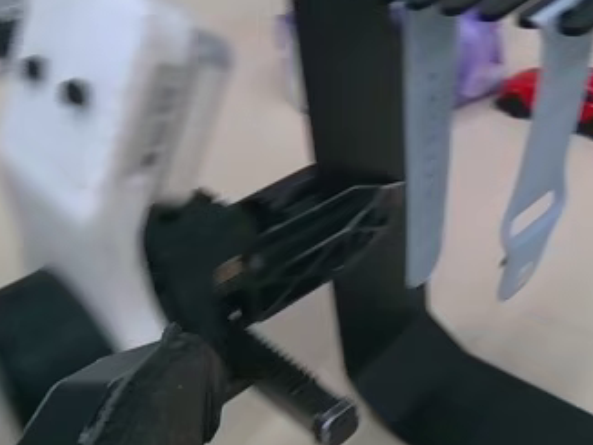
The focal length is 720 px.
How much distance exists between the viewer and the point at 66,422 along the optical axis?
7.0cm

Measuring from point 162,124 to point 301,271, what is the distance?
6.4cm

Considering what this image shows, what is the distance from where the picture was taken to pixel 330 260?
0.672 feet

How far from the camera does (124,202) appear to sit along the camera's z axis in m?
0.156

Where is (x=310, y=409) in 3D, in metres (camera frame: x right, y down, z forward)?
(0.004, 0.049, 0.185)

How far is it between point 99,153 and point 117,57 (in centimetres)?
2.0

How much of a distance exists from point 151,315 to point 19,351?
0.029m

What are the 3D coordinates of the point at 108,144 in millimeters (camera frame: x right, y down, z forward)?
(-37, -15, 149)

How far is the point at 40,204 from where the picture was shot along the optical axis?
0.168 metres

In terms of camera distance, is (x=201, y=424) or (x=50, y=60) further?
(x=50, y=60)

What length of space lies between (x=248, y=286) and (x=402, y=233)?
7.0cm

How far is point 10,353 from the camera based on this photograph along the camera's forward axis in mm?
157

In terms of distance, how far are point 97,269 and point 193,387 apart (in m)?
0.073

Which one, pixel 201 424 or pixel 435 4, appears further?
pixel 435 4

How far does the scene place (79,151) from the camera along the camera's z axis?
0.507 feet

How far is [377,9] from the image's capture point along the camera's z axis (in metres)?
0.177

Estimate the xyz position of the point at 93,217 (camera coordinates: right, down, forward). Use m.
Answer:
(-0.042, -0.001, 0.154)

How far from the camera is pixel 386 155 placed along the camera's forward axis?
0.207 m

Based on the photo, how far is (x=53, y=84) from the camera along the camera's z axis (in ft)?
0.521
